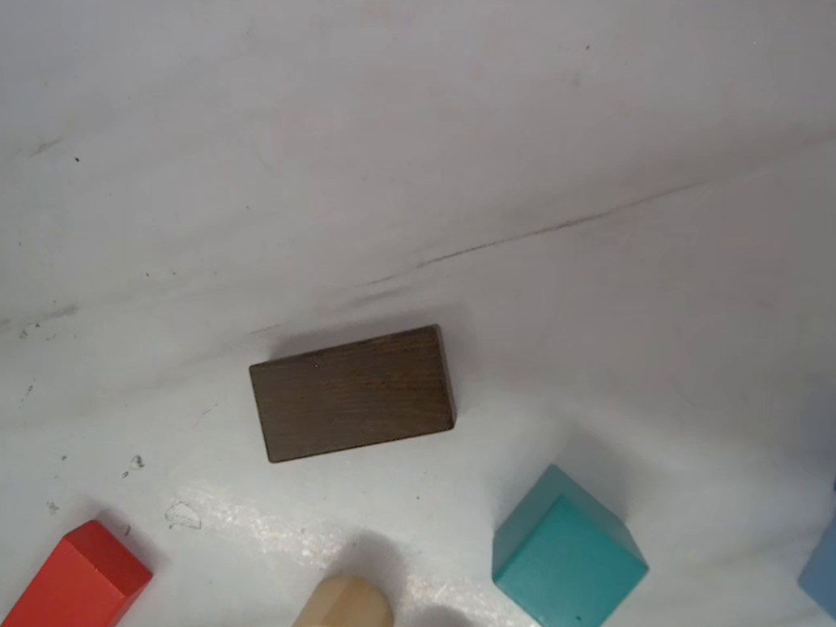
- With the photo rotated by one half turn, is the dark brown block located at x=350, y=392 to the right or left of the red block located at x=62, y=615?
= left
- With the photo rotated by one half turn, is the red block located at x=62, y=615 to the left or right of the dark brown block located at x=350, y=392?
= right
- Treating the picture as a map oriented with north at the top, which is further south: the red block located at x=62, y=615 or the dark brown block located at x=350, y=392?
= the red block
